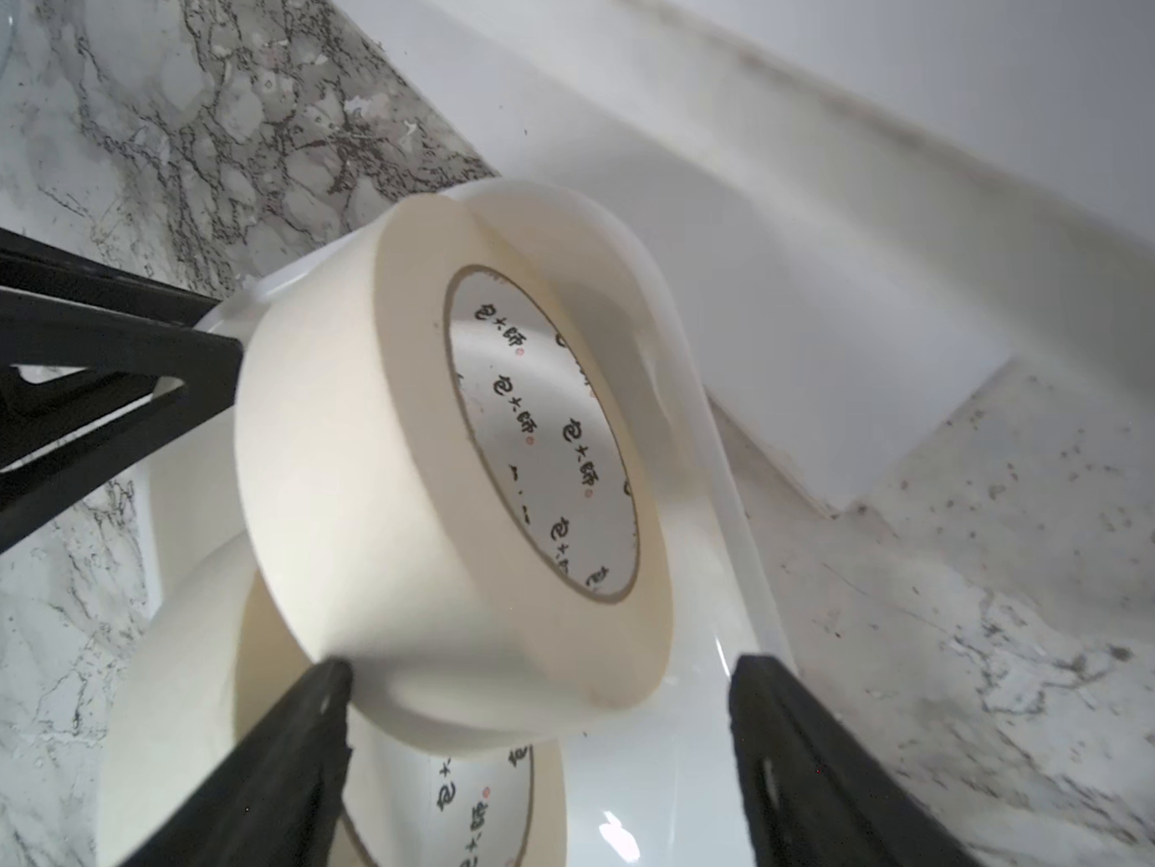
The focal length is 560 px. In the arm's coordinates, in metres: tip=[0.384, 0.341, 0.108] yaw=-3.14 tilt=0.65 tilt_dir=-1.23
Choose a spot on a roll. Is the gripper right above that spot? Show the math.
Roll: at (443, 475)
Where the gripper would land: (600, 585)
Gap right in the picture ≈ -0.008 m
Gap up in the picture ≈ 0.035 m
Picture right, in the arm's axes = (cos(yaw), sin(yaw)) = (cos(-3.14), sin(-3.14)) = (-1.000, -0.002)
Picture up, in the arm's axes = (-sin(yaw), cos(yaw)) = (0.002, -1.000)
Move = gap right · picture right + gap up · picture up = -0.008 · (-1.000, -0.002) + 0.035 · (0.002, -1.000) = (0.008, -0.035) m
Target = tip + move = (0.384, 0.341) + (0.008, -0.035) = (0.392, 0.306) m
Distance to move = √(0.008² + (-0.035)²) = 0.036 m
Lined up (within 0.02 m)? 0.036 ≥ 0.02, so no
